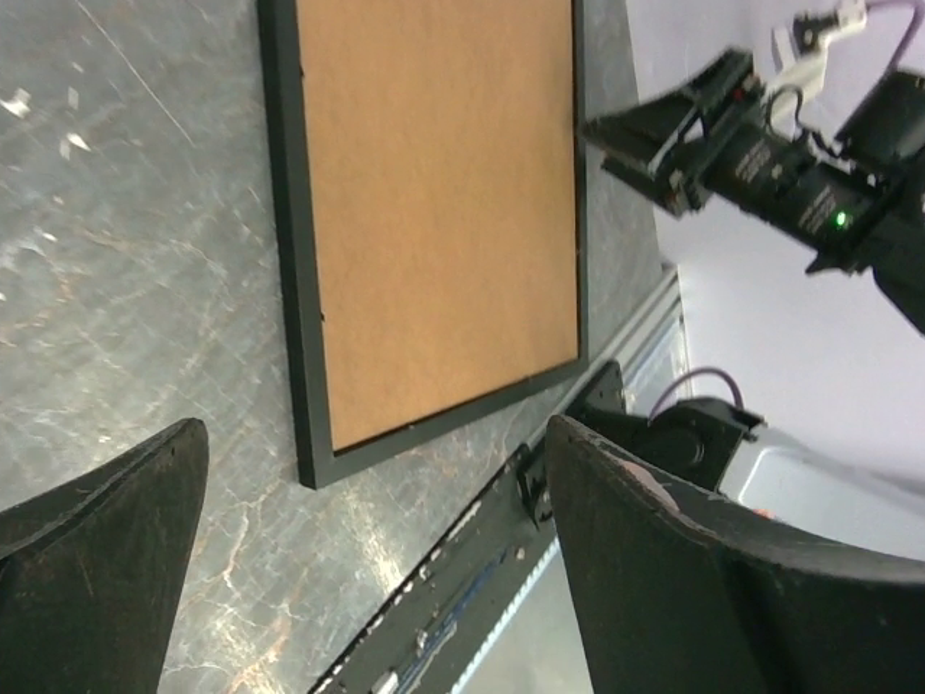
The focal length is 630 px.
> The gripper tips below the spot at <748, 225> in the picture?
yes
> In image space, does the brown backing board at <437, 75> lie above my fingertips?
yes
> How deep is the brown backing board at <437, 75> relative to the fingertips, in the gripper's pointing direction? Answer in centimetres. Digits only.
32.9
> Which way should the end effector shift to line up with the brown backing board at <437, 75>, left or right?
right
